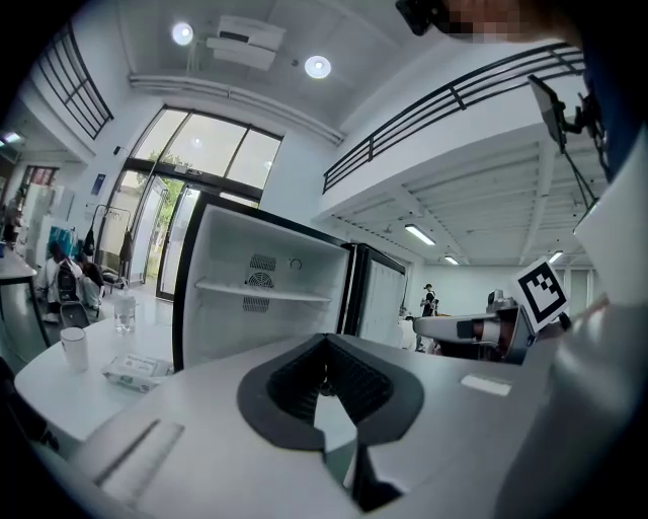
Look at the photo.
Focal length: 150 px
Q1. Which has the larger distance to the camera, the spot at pixel (452, 298) or the open fridge located at (263, 305)? Reply in plain English.
A1. The spot at pixel (452, 298), it's more distant.

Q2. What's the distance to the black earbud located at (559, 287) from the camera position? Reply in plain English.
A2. This image doesn't seem to have a black earbud in it.

